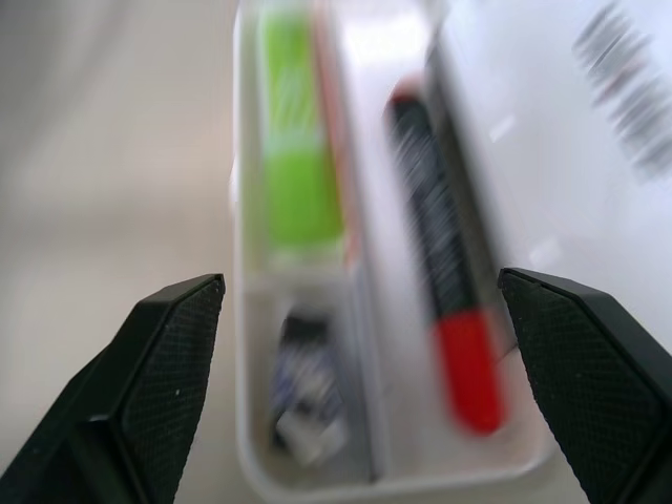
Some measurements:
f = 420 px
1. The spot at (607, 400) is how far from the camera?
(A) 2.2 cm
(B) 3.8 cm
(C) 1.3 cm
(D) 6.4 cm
D
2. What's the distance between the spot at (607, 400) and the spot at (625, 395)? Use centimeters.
0.4 cm
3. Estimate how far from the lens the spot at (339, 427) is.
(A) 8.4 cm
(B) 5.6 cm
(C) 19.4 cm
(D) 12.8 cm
D
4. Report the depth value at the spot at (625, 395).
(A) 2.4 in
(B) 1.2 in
A
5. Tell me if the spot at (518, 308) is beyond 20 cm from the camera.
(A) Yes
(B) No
B
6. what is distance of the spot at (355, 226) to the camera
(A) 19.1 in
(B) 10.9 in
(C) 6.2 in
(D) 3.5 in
C
